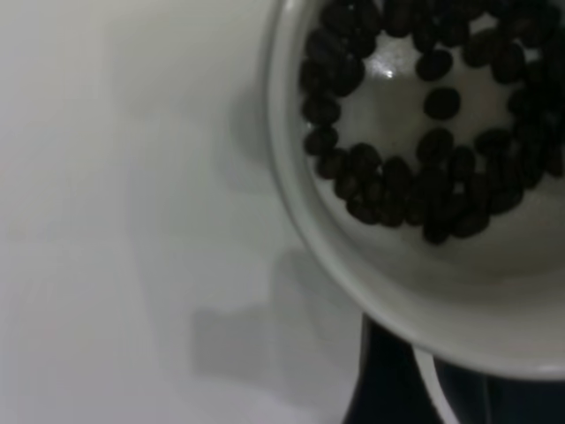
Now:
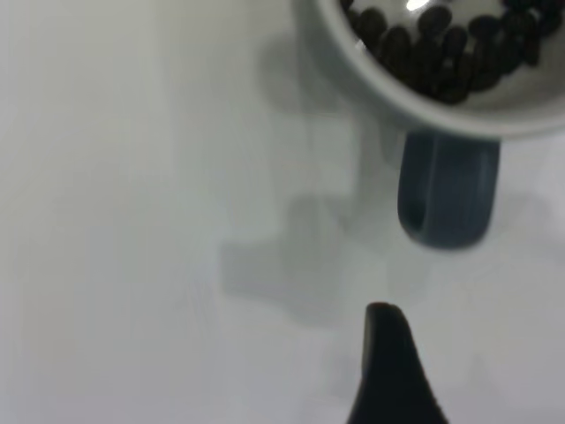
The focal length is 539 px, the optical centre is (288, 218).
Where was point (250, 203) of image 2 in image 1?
[213, 25]
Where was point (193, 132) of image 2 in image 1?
out of view
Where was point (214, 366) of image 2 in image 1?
[190, 258]
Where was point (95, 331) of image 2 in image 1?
[35, 230]
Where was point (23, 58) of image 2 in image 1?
out of view
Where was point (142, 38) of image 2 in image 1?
out of view
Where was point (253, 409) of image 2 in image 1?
[246, 310]
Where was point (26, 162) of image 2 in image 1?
out of view
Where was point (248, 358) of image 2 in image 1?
[233, 241]
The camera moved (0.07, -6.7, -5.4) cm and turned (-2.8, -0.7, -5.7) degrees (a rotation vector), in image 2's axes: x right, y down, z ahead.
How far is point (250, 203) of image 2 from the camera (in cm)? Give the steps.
Match in image 1: (213, 25)
Lens distortion: small
Without the rotation = (213, 25) rotated by (2.8, 0.7, 5.7) degrees = (240, -11)
Disparity in y = -11 - 203 = -214 px
Pixels from centre = -11 - 218 = -229 px
Depth = (focal length * move down - pixels from centre * move ahead) / disparity = (539 * (-6.7) - (-229) * (-5.4)) / (-214) = (-3611.3 - 1236.6) / (-214) = -4847.9 / (-214) = 22.7 cm
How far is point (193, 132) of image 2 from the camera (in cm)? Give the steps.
Match in image 1: out of view, so can't triangulate
Estimated depth ≈ 22.3 cm
